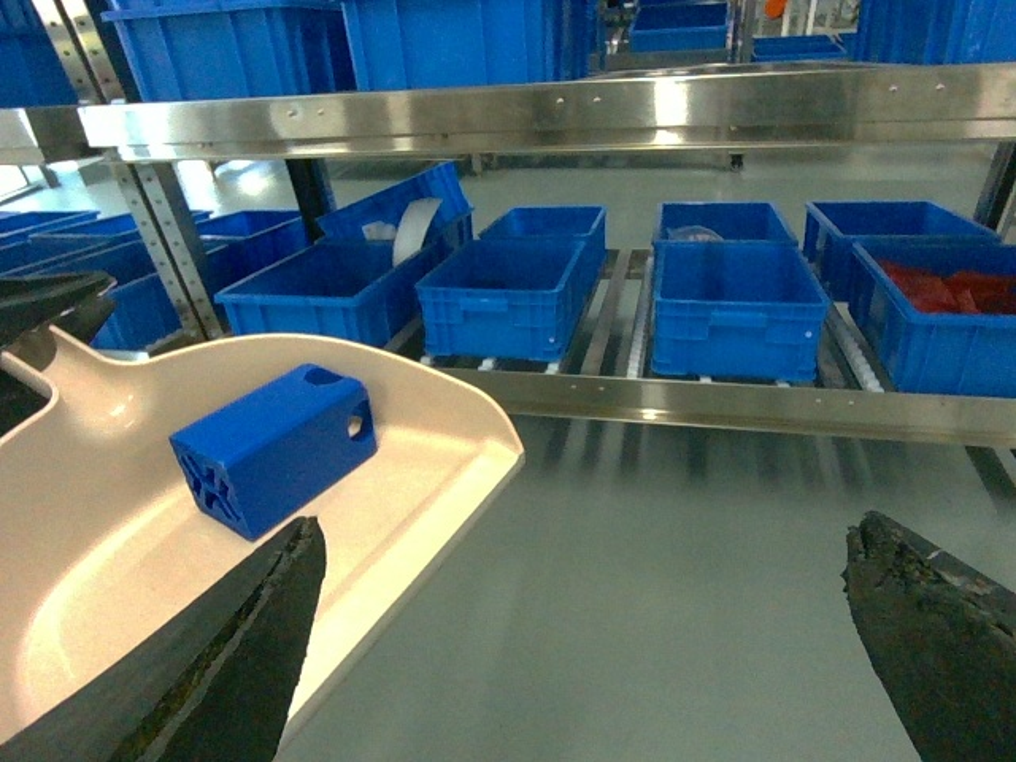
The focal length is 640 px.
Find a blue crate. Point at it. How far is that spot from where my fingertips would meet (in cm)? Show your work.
Where the fingertips would meet: pixel (574, 537), depth ≈ 10.1 cm
Blue crate: pixel (759, 318), depth ≈ 118.5 cm
Forward = object depth − fingertip depth = 118.5 − 10.1 = 108.4 cm
Right of the fingertips ≈ 44.3 cm
Down from the fingertips ≈ -16.4 cm
Total distance = √(forward² + right² + down²) = √(108.4² + 44.3² + (-16.4)²) = 118.2 cm
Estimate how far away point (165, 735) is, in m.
0.065
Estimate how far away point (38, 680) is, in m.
0.236
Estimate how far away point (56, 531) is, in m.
0.273
